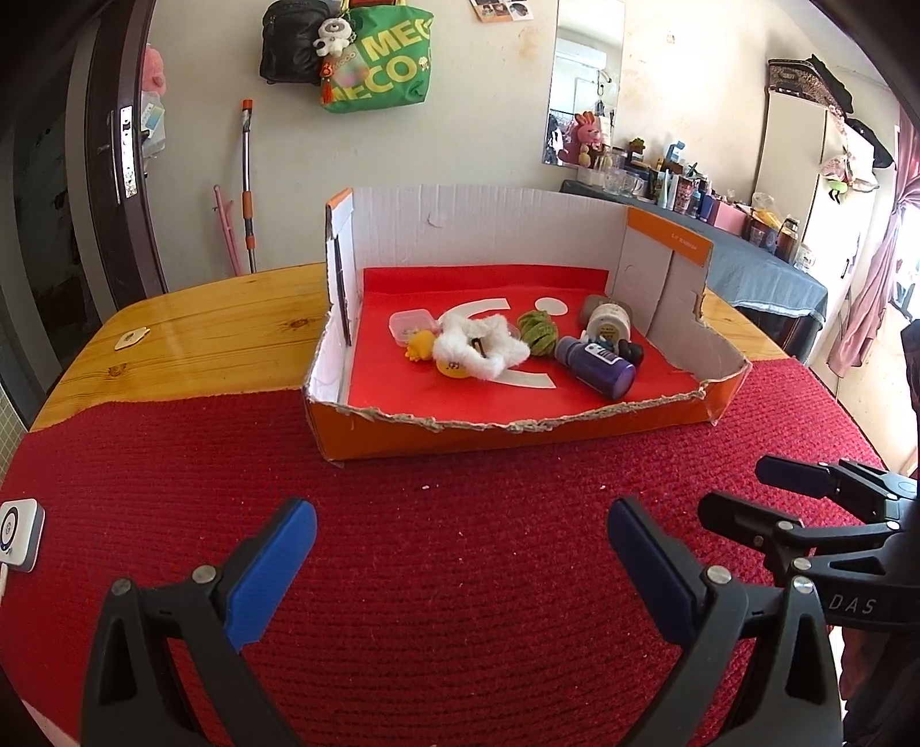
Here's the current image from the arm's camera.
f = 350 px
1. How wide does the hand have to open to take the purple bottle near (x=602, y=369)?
Close to 2.7 cm.
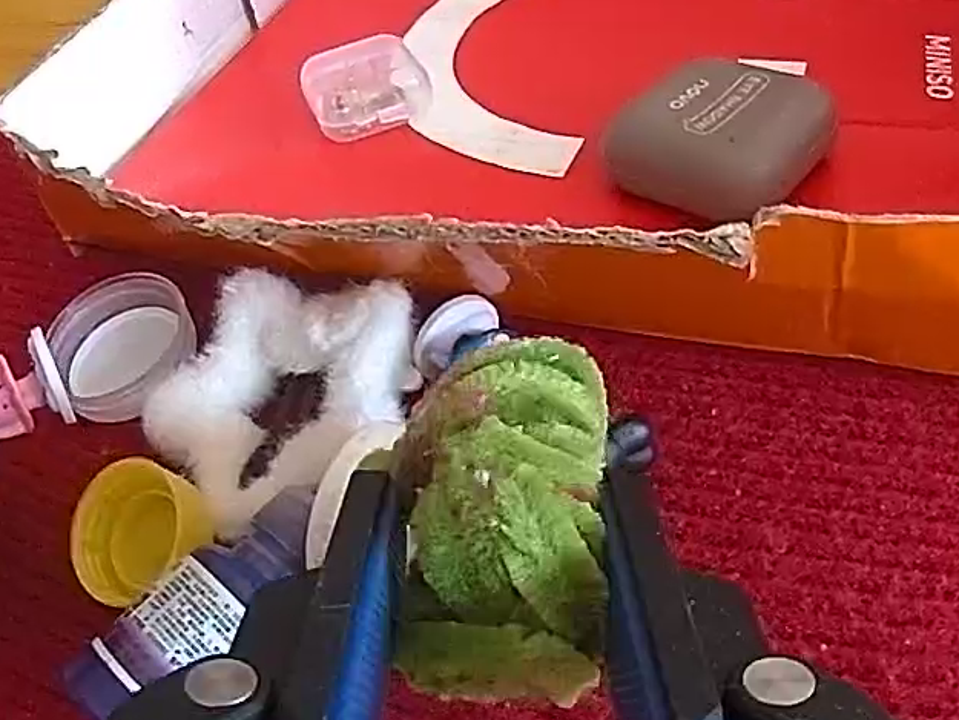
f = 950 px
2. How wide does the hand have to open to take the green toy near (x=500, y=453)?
Close to 2.2 cm.
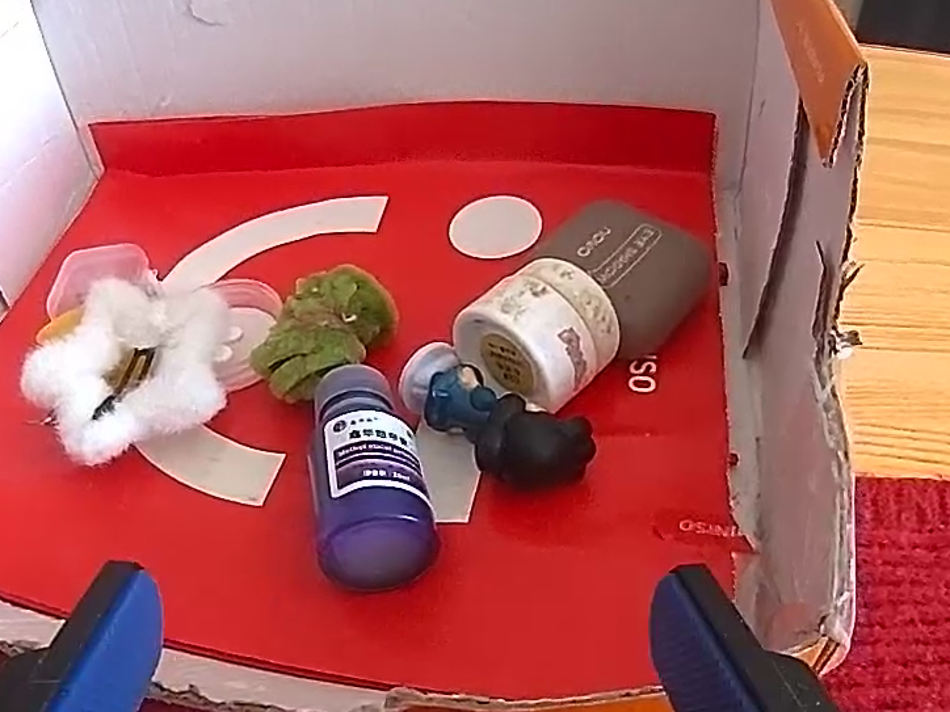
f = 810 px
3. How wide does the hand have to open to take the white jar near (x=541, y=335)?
Close to 3.9 cm.
